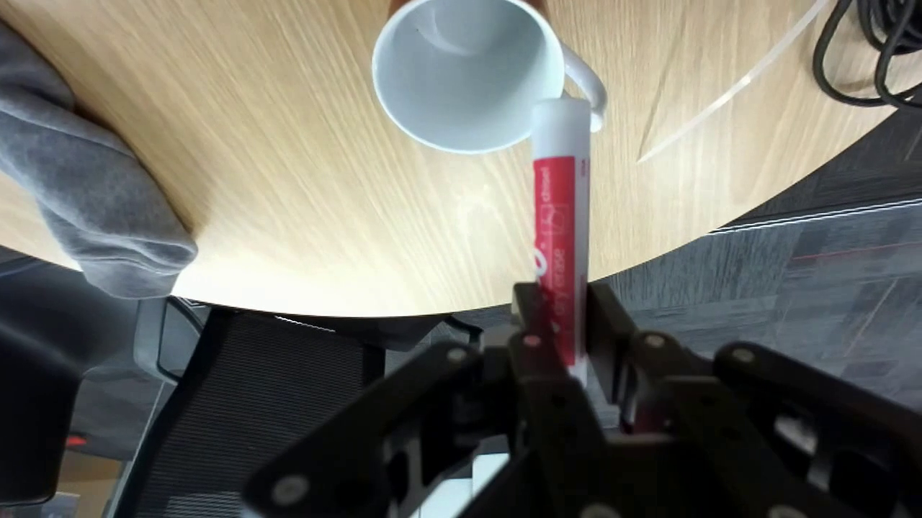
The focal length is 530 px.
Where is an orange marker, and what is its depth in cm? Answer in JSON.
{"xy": [562, 223], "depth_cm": 15.2}
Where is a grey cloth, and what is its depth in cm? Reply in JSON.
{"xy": [101, 187], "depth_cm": 38.0}
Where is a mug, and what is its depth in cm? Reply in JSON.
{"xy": [468, 75], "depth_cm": 32.0}
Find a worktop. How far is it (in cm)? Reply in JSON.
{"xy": [324, 201], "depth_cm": 44.0}
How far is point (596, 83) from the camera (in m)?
0.291
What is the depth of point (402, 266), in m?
0.514
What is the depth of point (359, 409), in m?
0.102
